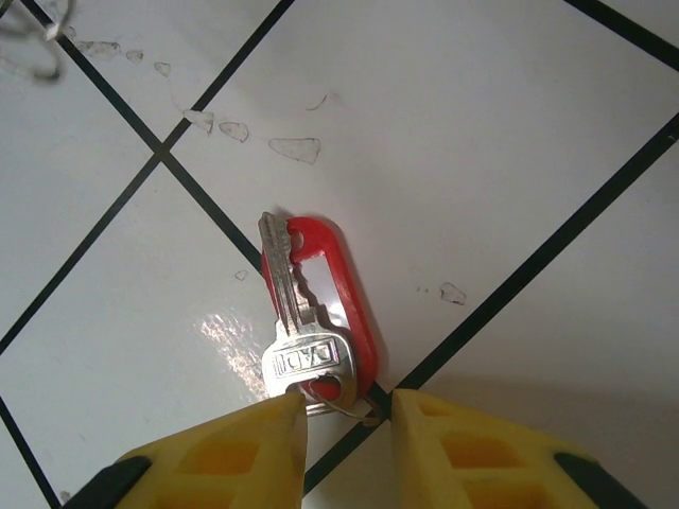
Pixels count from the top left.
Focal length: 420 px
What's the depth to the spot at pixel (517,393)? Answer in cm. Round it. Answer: Maybe 9cm.
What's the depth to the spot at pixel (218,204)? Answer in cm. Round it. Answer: Maybe 12cm.
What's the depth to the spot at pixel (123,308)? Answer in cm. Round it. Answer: Maybe 13cm.
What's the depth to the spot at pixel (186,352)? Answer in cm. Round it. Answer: Maybe 12cm.
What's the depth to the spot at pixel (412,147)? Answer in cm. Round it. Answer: Maybe 11cm.
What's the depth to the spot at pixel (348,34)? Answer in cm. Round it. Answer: Maybe 11cm.
